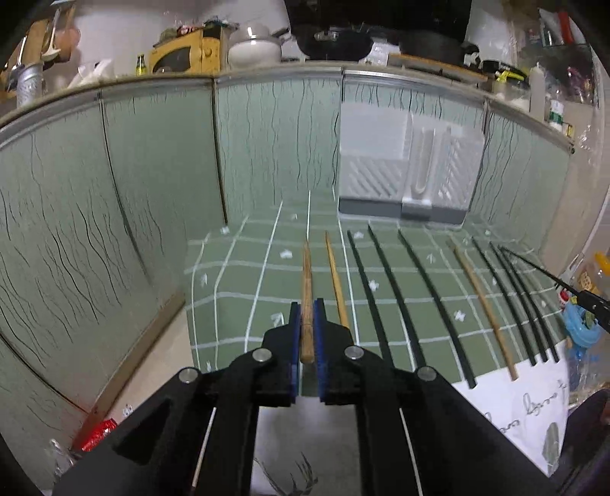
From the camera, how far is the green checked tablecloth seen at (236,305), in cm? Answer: The green checked tablecloth seen at (236,305) sits about 22.1 centimetres away.
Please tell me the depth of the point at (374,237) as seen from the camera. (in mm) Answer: 324 millimetres, roughly.
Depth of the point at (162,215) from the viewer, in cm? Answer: Looks like 59.7 centimetres.
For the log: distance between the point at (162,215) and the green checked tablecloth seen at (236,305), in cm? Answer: Close to 54.1 centimetres.
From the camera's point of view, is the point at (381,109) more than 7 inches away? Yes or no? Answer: Yes.
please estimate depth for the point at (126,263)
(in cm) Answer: The camera is 48.6 centimetres from the point at (126,263).
